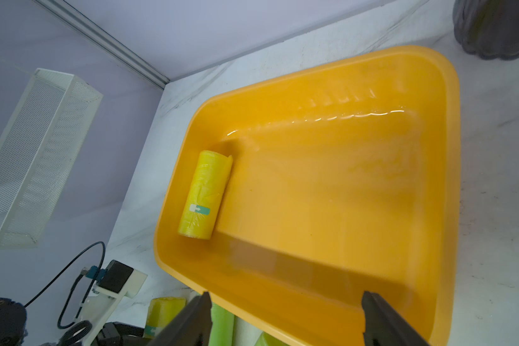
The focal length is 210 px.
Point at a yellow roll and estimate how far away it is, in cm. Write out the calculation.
Pixel: (210, 178)
Opposite edges: (189, 190), (221, 199)
Size in the image = √((221 - 189)² + (199 - 190)²) = 33 px
Real size ≈ 5.1 cm
Distance from the camera = focal length × real size / size in the image = 210 × 5.1 / 33 = 32.5 cm
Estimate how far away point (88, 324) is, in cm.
24.9
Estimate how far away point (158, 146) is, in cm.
55.8
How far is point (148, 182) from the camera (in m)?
0.53
